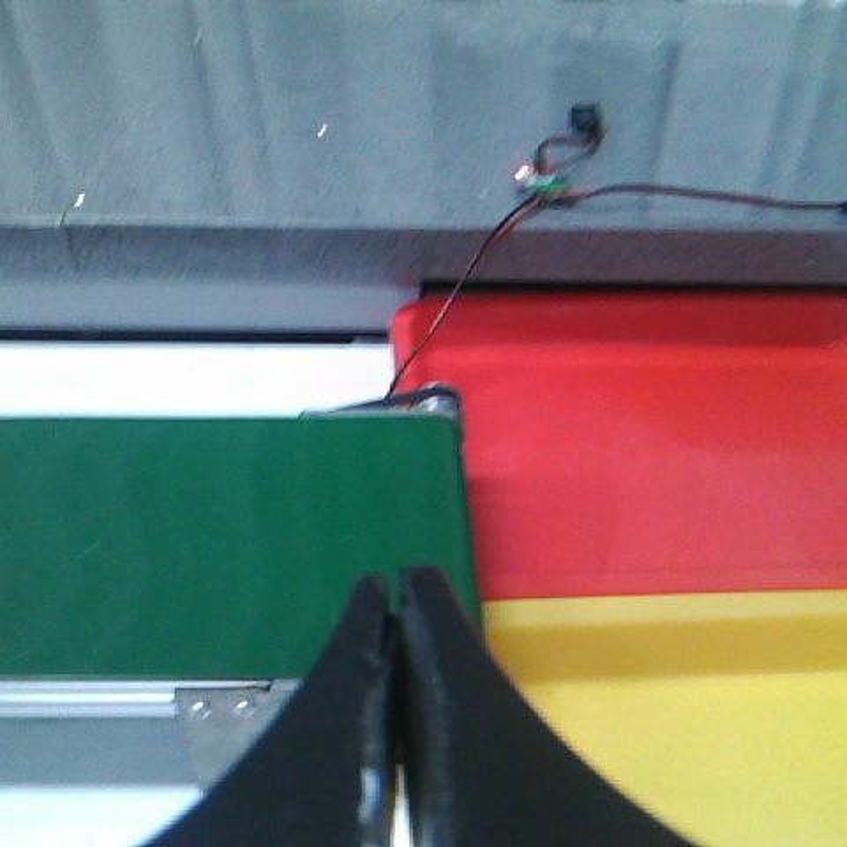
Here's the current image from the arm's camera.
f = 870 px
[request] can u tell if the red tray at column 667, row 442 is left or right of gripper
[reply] right
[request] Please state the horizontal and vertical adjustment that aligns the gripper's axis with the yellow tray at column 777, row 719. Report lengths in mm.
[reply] right 159 mm; down 184 mm
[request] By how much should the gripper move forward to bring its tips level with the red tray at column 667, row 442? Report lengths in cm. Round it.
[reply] approximately 38 cm
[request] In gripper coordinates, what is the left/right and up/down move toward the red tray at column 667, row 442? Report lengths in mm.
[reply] right 159 mm; down 132 mm
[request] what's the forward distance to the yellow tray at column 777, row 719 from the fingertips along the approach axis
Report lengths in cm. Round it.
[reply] approximately 20 cm
